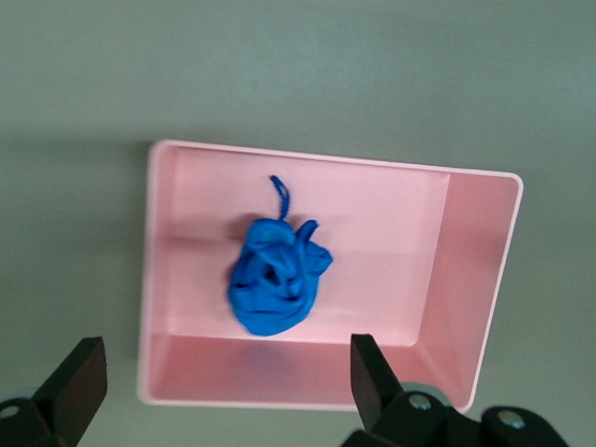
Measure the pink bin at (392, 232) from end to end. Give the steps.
Physical span ~ 32.6 cm
Edge pixels: (144, 271), (498, 293)
Apparent span = sqrt((498 - 144)**2 + (293 - 271)**2) = 355 px
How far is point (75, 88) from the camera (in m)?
0.405
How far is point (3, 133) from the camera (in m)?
0.409
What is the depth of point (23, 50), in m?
0.394
